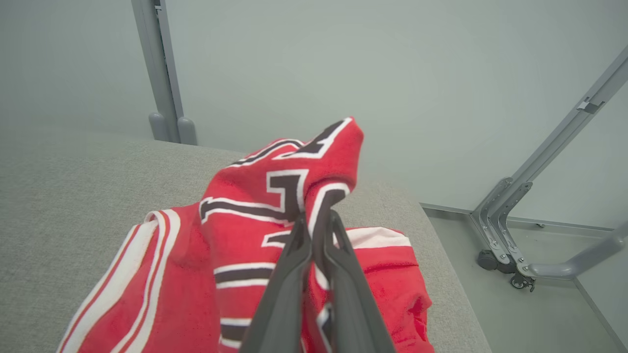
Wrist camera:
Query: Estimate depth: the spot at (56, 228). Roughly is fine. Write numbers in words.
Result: Twenty-one centimetres.
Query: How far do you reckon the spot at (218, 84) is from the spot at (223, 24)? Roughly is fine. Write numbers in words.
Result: Twelve centimetres.
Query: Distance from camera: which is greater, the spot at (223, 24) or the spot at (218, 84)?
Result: The spot at (218, 84).
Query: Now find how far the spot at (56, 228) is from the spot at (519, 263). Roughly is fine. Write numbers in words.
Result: One hundred two centimetres.
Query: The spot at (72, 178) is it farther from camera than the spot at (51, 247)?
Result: Yes.
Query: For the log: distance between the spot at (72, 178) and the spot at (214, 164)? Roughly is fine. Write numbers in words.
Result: Fifteen centimetres.
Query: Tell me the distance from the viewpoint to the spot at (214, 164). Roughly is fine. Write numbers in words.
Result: Thirty-two centimetres.
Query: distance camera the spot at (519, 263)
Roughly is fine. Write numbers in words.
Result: Seventy-one centimetres.
